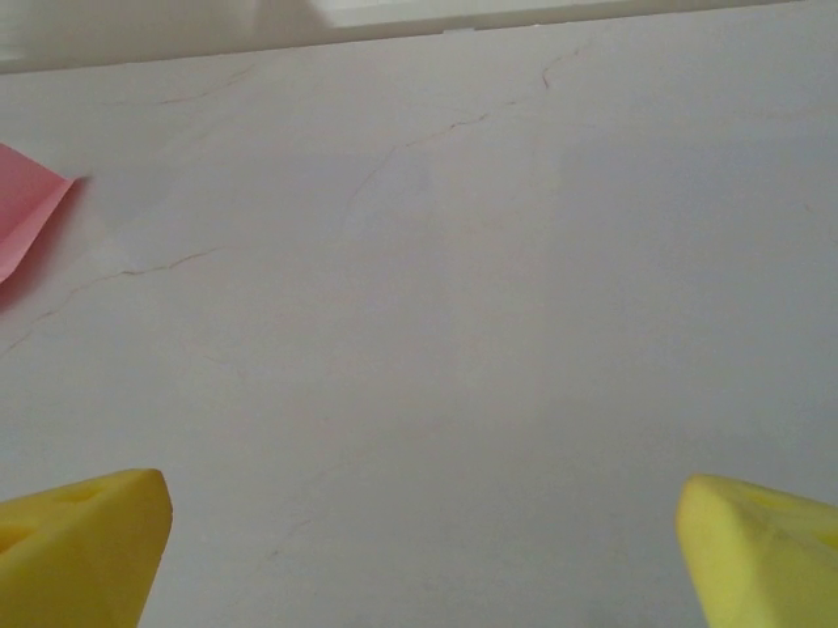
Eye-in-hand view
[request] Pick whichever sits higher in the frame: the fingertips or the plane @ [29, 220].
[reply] The plane @ [29, 220].
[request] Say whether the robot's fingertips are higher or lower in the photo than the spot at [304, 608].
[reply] Higher.
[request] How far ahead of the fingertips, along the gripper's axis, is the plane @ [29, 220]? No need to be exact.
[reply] 21 centimeters.
